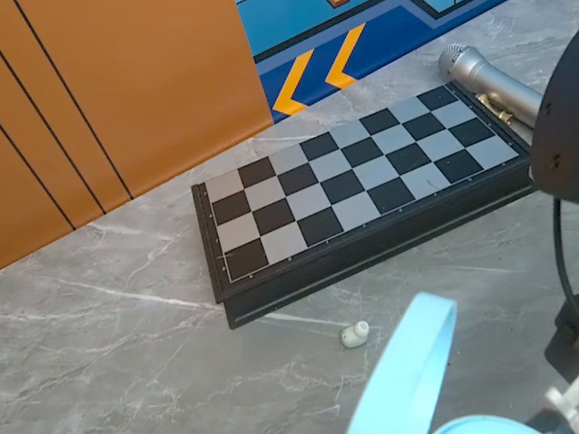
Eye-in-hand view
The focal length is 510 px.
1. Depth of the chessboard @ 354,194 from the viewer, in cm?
~48.8 cm
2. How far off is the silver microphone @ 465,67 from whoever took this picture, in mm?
~604 mm
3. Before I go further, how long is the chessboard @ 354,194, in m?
~0.313 m
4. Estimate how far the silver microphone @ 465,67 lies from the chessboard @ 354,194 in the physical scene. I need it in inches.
~8.9 in
